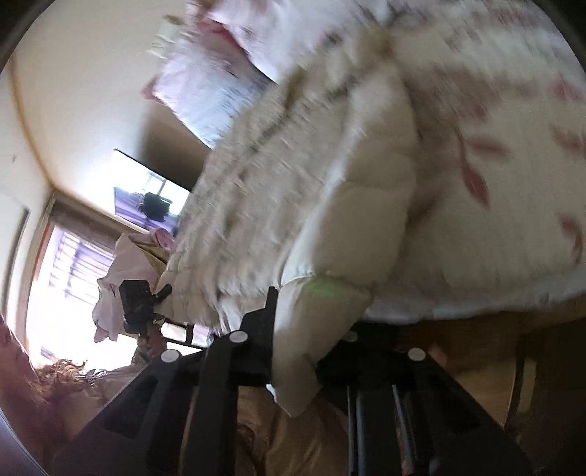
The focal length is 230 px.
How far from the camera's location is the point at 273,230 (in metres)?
0.226

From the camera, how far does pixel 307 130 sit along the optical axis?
0.256 metres

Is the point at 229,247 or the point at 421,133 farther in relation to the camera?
the point at 229,247

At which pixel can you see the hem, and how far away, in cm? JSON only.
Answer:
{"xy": [314, 329], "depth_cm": 7.3}

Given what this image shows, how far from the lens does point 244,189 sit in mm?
315

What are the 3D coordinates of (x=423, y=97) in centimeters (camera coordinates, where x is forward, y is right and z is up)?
(15.5, 12.6, 13.5)

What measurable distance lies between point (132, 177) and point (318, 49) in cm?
116.5

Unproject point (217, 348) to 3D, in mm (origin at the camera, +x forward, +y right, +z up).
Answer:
(73, -27, -40)

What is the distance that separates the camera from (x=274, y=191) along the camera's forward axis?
0.254 meters

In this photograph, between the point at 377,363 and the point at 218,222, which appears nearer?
the point at 377,363

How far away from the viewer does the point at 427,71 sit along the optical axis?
15.5cm

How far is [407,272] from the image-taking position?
12.0cm

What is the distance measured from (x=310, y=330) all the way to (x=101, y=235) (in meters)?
3.056

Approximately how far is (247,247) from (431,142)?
214 millimetres

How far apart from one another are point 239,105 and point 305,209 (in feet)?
1.807

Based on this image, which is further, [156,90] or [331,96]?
[156,90]

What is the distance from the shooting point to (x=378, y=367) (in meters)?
0.065

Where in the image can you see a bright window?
[62, 278]

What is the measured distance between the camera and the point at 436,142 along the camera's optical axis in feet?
0.437
